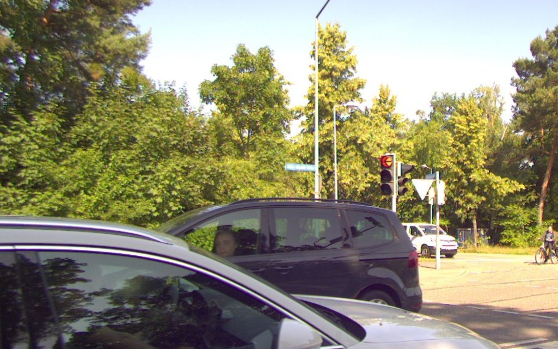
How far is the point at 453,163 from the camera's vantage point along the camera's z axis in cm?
3741

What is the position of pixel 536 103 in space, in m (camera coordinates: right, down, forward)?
(17.94, -4.85, 35.65)

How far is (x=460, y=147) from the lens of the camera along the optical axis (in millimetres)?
37560

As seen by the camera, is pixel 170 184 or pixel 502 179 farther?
pixel 502 179

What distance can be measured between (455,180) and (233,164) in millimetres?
21662

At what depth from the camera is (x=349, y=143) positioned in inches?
1202

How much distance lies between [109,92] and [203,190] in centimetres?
538

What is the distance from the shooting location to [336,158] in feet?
101

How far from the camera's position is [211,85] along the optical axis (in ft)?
102

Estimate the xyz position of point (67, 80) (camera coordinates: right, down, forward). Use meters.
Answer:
(-8.06, -3.45, 22.39)

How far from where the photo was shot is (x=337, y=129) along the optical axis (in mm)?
31029

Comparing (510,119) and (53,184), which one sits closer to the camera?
(53,184)

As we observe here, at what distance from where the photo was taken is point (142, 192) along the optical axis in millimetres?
16761

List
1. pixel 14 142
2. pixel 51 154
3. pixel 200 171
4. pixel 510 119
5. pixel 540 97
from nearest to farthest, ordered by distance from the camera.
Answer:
pixel 14 142 → pixel 200 171 → pixel 51 154 → pixel 540 97 → pixel 510 119

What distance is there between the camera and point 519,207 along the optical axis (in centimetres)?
4102

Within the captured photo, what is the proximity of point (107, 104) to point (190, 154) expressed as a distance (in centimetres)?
298

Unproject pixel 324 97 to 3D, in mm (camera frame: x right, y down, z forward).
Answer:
(2615, -4072, 29991)

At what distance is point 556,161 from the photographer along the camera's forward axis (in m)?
45.3

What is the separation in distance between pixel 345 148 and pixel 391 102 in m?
18.9

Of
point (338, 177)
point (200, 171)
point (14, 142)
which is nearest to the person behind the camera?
point (14, 142)

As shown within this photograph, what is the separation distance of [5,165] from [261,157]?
926 centimetres

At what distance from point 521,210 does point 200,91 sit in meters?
26.1

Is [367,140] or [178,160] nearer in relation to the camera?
[178,160]
